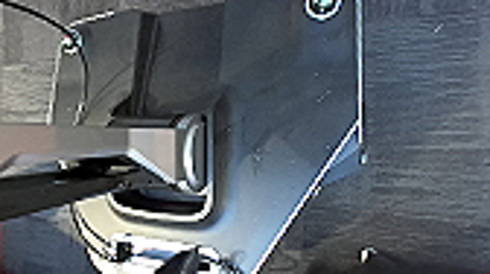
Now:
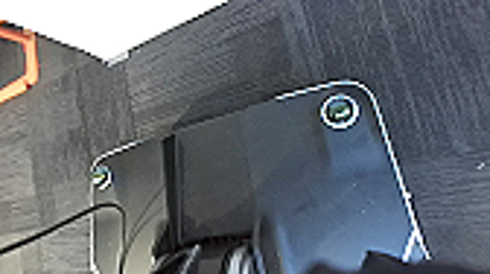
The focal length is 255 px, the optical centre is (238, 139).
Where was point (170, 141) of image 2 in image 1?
[150, 19]
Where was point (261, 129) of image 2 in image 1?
[242, 12]
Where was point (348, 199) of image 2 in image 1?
[307, 87]
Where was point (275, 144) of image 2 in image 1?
[252, 28]
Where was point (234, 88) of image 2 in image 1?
out of view
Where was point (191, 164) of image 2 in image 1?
[166, 45]
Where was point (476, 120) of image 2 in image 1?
[448, 71]
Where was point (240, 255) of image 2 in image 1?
[191, 117]
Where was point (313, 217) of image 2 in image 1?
[271, 100]
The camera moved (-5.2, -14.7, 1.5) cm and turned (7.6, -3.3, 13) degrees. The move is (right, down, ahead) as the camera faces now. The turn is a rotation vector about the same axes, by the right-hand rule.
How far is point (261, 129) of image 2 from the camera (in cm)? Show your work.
Same point in image 1: (242, 12)
Lens distortion: small
With the camera's turn undone = (242, 12) rotated by (-7.6, 3.3, -13) degrees = (233, 52)
Parallax in y = 52 − 129 = -77 px
Pixels from centre = 52 − 139 = -87 px
Depth = (focal length × move down − pixels from centre × move ahead) ÷ parallax = (255 × (-14.7) − (-87) × 1.5) ÷ (-77) = (-3748.5 − (-130.5)) ÷ (-77) = -3618 ÷ (-77) = 47.0 cm
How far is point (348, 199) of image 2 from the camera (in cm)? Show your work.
Same point in image 1: (307, 87)
Lens distortion: small
With the camera's turn undone = (307, 87) rotated by (-7.6, 3.3, -13) degrees = (312, 105)
Parallax in y = 105 − 199 = -94 px
Pixels from centre = 105 − 139 = -34 px
Depth = (focal length × move down − pixels from centre × move ahead) ÷ parallax = (255 × (-14.7) − (-34) × 1.5) ÷ (-94) = (-3748.5 − (-51)) ÷ (-94) = -3697.5 ÷ (-94) = 39.3 cm
